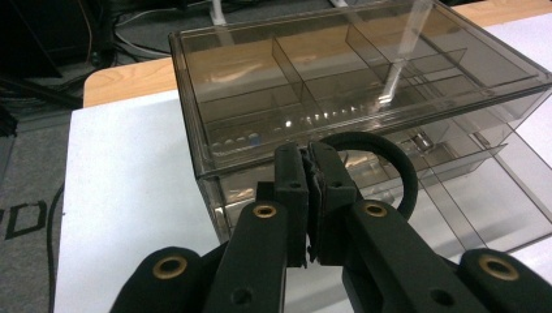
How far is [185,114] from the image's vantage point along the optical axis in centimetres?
15.6

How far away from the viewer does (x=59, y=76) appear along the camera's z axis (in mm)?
1207

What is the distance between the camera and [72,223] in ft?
0.729

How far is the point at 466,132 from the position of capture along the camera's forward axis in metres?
0.190

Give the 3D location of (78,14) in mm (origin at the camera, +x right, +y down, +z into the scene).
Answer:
(-798, -574, 1139)

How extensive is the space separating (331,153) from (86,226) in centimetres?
21.5

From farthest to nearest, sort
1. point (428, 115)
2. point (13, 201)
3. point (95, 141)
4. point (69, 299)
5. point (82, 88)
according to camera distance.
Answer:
1. point (82, 88)
2. point (13, 201)
3. point (95, 141)
4. point (69, 299)
5. point (428, 115)

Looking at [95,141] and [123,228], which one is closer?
[123,228]

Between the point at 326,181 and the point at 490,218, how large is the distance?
22.8 cm

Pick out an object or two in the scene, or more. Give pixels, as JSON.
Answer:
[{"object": "black ring", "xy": [384, 157]}]

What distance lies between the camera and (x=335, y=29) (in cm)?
22.9

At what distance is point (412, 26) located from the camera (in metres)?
0.242

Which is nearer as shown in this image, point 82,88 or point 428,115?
point 428,115

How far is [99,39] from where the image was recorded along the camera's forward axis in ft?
3.933

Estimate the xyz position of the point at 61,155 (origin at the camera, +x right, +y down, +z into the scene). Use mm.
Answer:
(-781, 0, 1025)

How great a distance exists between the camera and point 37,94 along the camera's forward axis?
104.6 cm

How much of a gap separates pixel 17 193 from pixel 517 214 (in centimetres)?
127.2

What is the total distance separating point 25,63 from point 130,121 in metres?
1.187
